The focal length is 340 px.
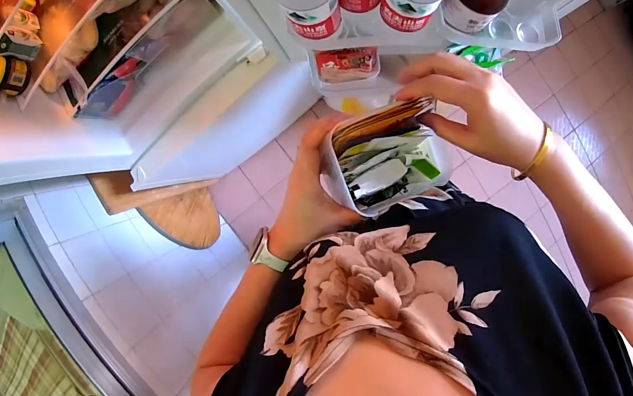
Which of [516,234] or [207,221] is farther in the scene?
[207,221]

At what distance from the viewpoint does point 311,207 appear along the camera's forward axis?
37.2 centimetres

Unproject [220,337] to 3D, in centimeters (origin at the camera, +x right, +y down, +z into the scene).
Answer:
(-12.3, 17.1, 38.7)

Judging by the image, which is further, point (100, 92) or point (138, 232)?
point (138, 232)

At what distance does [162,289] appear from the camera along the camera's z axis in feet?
2.837

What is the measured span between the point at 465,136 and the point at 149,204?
1.031 metres

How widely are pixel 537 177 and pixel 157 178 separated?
3.082 ft

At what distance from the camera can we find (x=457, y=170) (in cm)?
139.8

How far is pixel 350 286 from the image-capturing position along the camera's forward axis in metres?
0.264

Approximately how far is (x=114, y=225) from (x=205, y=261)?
385mm

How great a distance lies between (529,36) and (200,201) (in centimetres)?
128.7

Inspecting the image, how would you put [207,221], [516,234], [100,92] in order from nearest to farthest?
[516,234] → [100,92] → [207,221]

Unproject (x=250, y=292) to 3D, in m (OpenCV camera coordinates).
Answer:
(-0.081, 0.113, 0.392)

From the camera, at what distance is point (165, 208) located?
111.4 cm

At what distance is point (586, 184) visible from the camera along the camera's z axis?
0.253m

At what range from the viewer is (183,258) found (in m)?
1.036

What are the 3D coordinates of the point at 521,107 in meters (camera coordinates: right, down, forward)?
(0.185, -0.090, 0.264)

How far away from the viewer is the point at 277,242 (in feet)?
1.274

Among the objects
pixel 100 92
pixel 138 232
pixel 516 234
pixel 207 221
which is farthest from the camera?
pixel 207 221

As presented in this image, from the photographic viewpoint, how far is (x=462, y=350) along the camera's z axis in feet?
0.619

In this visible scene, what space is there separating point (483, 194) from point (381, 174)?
1.233m

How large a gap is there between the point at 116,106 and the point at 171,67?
17.6 centimetres
